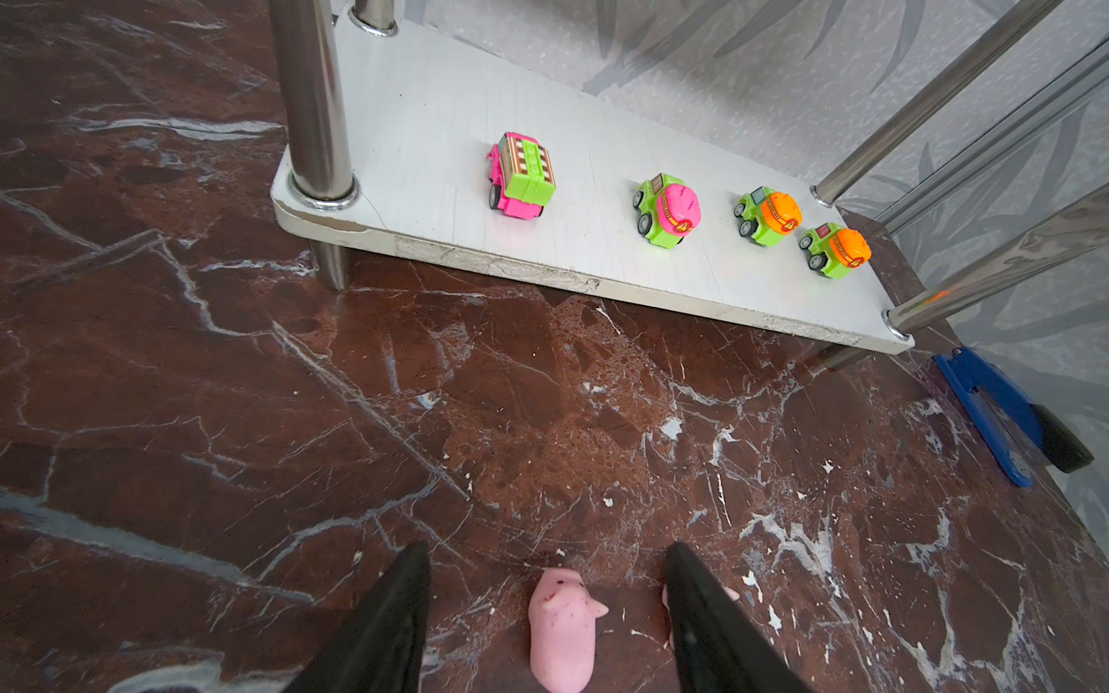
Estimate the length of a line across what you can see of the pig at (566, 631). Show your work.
Actual size ≈ 3.1 cm
Edges: (530, 623), (595, 639)
Size in pixels = sqrt((595 - 530)^2 + (639 - 623)^2) = 67 px
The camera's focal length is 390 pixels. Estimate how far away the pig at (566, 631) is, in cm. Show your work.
Depth = focal length * actual size / size in pixels = 390 * 3.1 / 67 = 18.0 cm
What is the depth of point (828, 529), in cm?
29.7
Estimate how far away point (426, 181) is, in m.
0.217
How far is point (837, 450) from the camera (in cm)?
34.5
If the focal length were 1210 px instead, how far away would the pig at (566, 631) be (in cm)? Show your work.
Depth = focal length * actual size / size in pixels = 1210 * 3.1 / 67 = 56.0 cm
